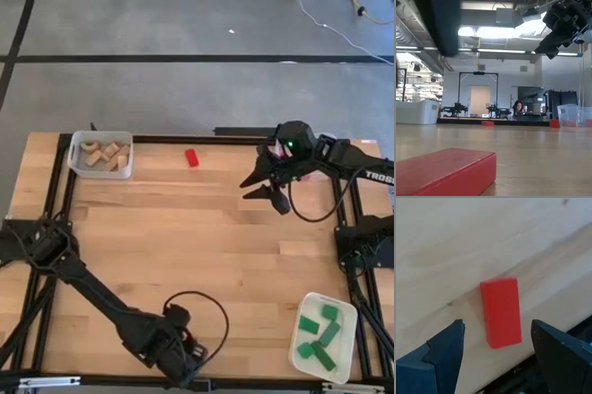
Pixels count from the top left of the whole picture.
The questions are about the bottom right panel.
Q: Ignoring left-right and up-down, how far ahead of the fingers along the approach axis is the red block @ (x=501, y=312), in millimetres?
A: 47 mm
